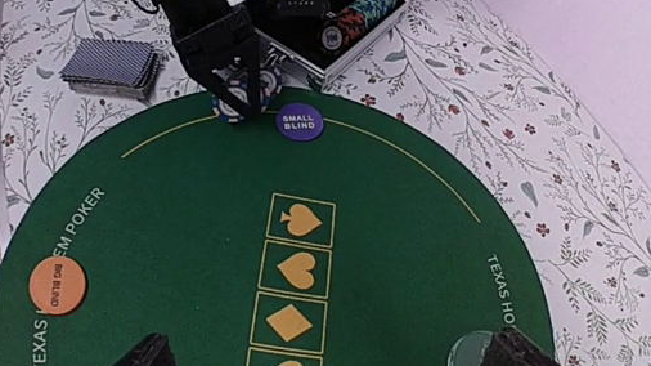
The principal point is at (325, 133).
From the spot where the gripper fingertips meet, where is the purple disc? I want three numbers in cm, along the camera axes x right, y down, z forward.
[-2.4, -6.3, 33.4]
